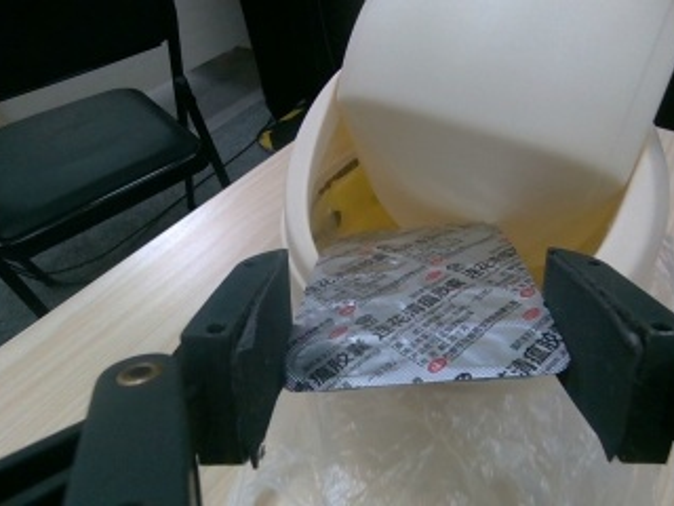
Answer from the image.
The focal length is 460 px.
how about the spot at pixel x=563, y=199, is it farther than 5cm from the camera Yes
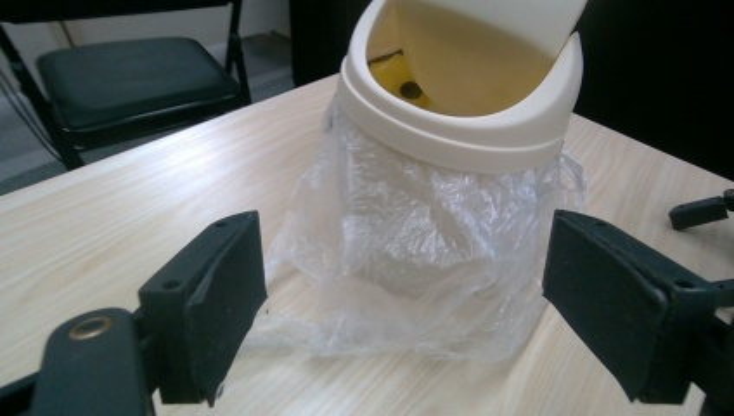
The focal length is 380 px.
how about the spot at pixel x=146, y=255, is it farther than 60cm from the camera No
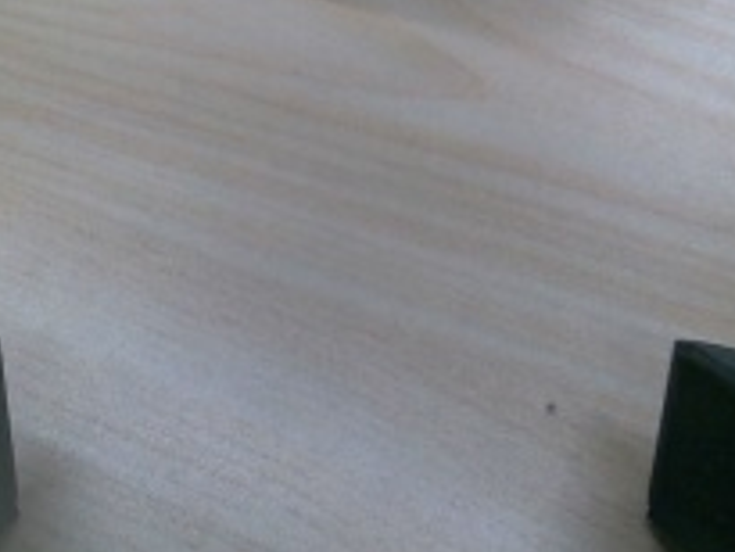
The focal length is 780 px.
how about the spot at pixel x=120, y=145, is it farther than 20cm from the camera No
